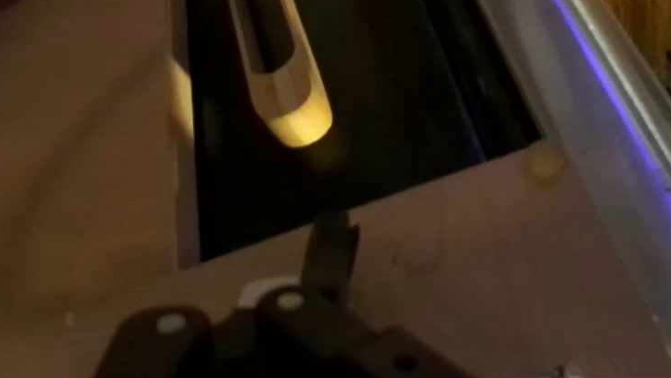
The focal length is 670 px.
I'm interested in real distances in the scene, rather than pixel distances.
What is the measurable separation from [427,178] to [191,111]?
0.371ft

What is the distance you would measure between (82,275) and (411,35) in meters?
0.158

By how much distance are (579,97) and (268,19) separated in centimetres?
14.1

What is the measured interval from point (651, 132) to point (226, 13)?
0.664 ft

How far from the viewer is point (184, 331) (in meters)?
0.108

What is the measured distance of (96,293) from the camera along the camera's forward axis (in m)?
0.246

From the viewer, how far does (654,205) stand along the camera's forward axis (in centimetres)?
19.4

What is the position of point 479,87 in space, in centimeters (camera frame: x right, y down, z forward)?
(5.6, -3.9, 25.5)

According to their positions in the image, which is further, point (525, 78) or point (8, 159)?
point (8, 159)

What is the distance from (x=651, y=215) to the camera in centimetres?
19.2

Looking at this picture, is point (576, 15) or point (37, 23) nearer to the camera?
point (576, 15)

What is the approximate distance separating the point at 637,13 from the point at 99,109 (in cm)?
229.1

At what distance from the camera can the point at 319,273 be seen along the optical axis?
0.129 metres

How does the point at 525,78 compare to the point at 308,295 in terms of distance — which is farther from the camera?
the point at 525,78

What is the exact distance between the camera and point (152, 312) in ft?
0.366

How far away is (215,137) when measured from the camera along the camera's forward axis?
0.939ft

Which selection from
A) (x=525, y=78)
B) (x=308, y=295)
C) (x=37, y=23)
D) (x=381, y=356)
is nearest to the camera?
(x=381, y=356)

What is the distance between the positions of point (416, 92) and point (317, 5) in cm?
7.4

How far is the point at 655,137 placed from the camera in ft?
0.681

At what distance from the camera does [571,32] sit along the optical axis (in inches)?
9.54

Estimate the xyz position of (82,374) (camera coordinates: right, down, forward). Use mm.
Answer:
(-77, 57, 217)

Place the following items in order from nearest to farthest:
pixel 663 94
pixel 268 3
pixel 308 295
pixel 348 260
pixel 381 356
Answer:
pixel 381 356 → pixel 308 295 → pixel 348 260 → pixel 663 94 → pixel 268 3

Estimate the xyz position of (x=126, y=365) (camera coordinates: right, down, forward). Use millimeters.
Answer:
(-30, 26, 102)
